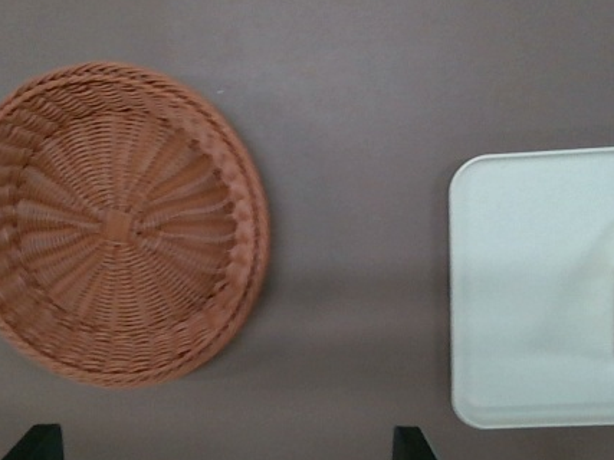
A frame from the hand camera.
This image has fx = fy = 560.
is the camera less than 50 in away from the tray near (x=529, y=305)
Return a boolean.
true
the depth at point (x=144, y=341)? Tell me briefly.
About 21.1 in.
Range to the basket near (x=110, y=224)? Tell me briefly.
The camera is 20.8 in from the basket near (x=110, y=224).
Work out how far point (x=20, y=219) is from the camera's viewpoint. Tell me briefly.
About 21.0 in from the camera.
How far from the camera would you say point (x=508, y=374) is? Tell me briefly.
The depth is 21.6 in.
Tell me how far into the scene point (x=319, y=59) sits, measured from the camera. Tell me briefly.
Depth: 20.5 in.
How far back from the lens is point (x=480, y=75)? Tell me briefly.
Roughly 20.4 in.
